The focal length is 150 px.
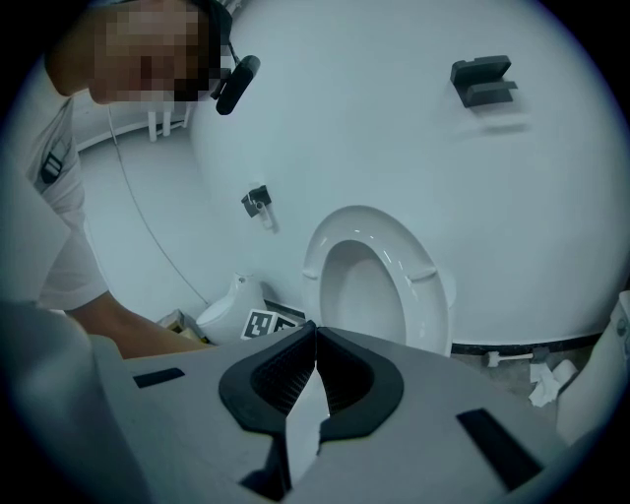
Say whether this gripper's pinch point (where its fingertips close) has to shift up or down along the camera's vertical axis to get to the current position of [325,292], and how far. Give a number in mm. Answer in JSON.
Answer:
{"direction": "down", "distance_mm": 54}

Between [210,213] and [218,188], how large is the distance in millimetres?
409

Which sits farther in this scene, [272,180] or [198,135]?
[198,135]

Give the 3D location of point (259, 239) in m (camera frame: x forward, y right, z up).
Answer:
(1.126, -0.456, 0.111)

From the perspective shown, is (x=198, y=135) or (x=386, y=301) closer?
(x=386, y=301)

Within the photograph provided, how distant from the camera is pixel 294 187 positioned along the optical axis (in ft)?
2.280

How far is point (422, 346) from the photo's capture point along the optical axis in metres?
0.241

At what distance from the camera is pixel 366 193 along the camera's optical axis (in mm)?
505

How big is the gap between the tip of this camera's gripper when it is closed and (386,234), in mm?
217

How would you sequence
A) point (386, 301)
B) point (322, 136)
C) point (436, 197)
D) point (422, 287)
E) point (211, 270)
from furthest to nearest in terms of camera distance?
1. point (211, 270)
2. point (322, 136)
3. point (436, 197)
4. point (386, 301)
5. point (422, 287)

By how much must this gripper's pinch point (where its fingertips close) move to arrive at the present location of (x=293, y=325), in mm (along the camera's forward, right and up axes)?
(180, -41, -95)

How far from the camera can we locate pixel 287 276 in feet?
3.666

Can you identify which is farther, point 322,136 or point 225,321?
point 225,321

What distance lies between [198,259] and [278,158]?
1.398 metres

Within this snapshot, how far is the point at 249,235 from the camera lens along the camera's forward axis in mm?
1200

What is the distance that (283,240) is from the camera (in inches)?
37.12

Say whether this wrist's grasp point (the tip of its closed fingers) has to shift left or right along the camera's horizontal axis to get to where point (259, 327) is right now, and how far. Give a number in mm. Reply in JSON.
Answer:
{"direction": "left", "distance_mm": 100}

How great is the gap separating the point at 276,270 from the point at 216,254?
2.871 feet

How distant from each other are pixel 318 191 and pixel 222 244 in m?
1.441

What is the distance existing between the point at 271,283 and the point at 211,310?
594 mm

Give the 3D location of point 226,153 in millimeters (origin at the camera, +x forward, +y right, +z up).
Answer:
(905, -690, 771)

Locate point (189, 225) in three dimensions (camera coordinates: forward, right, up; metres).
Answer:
(1.312, -1.390, 0.303)

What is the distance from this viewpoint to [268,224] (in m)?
0.899

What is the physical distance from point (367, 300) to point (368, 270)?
7.4 cm

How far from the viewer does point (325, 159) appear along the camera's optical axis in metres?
0.536

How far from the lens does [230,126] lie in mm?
753

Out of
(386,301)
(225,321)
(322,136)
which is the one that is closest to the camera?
(386,301)
